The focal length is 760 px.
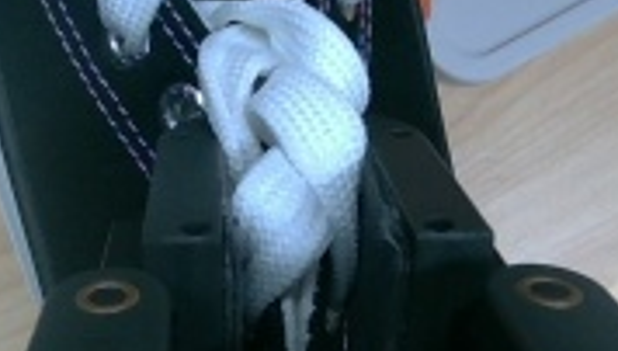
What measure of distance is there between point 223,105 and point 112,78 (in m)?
0.022

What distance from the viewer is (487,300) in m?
0.080

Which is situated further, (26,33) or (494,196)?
(494,196)

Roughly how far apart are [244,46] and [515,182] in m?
0.201

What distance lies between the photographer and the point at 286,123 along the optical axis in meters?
0.103

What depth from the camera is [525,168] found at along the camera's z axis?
11.72 inches

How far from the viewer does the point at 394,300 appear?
8.9cm

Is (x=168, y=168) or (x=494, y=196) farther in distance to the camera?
(x=494, y=196)

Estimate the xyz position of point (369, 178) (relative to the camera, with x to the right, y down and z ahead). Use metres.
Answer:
(0.008, 0.001, 0.101)

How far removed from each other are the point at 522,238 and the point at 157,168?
22.4 cm

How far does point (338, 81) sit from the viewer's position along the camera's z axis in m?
0.114

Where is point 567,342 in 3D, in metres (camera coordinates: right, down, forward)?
(0.024, 0.016, 0.072)

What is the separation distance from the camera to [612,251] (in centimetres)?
30.2

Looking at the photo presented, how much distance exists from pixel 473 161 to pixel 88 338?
240mm

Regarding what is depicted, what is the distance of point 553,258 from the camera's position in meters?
0.298

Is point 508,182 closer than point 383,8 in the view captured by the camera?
No

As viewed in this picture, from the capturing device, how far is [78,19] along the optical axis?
0.119 m

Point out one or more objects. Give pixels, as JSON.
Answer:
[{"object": "tied white lace knot", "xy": [289, 123]}]
